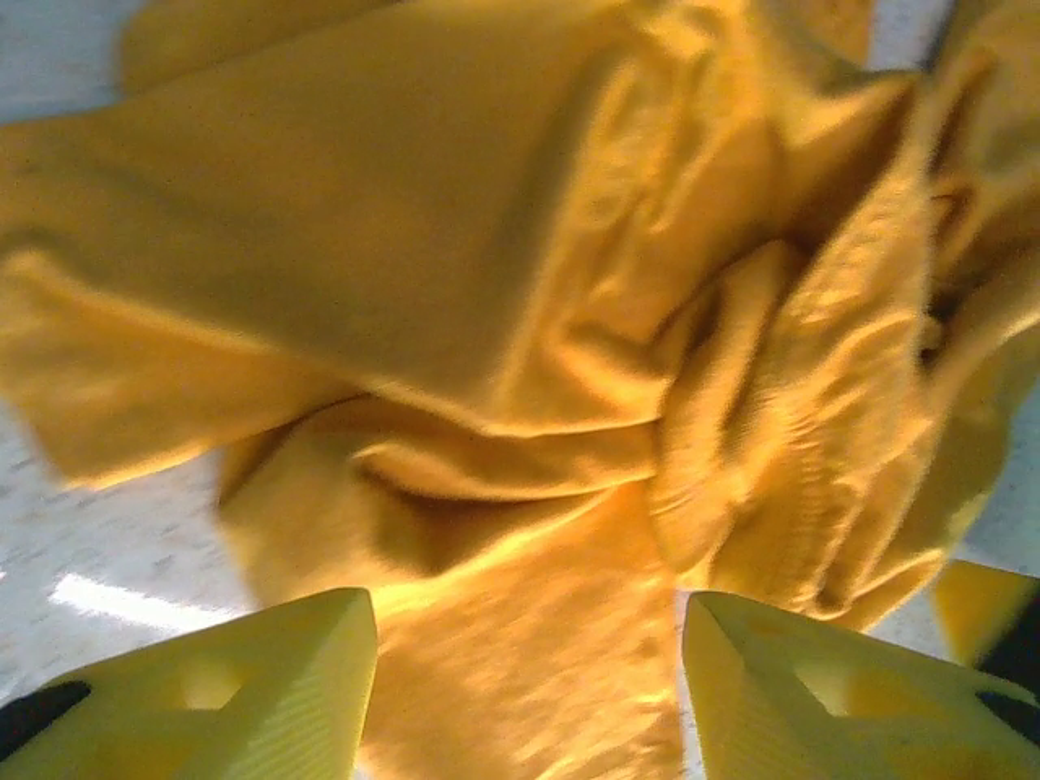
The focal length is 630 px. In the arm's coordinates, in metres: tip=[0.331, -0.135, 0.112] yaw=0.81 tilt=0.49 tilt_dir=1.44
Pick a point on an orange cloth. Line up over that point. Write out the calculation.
Orange cloth: pixel (569, 309)
Spot straight below the gripper: (422, 482)
Gap right in the picture ≈ 0.040 m
Gap up in the picture ≈ 0.041 m
Picture right, in the arm's axes = (cos(yaw), sin(yaw)) = (cos(0.81), sin(0.81)) = (0.689, 0.724)
Picture up, in the arm's axes = (-sin(yaw), cos(yaw)) = (-0.724, 0.689)
Move = gap right × picture right + gap up × picture up = 0.040 × (0.689, 0.724) + 0.041 × (-0.724, 0.689) = (-0.002, 0.057) m
Target = tip + move = (0.331, -0.135) + (-0.002, 0.057) = (0.329, -0.078) m
Length of the move = √((-0.002)² + 0.057²) = 0.057 m
Lined up before the move (within 0.02 m)? 0.057 ≥ 0.02, so no
